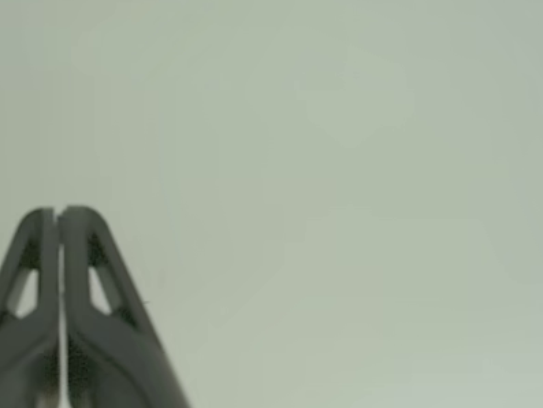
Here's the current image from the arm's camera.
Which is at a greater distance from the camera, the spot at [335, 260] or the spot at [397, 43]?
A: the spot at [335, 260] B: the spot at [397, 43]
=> A
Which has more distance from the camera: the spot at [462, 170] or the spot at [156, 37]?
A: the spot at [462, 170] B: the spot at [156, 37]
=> A
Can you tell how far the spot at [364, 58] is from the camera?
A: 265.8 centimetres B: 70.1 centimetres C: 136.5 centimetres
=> B
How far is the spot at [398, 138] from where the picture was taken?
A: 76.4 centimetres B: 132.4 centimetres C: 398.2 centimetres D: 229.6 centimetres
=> A
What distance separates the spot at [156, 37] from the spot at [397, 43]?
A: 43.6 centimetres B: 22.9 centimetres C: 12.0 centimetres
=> B
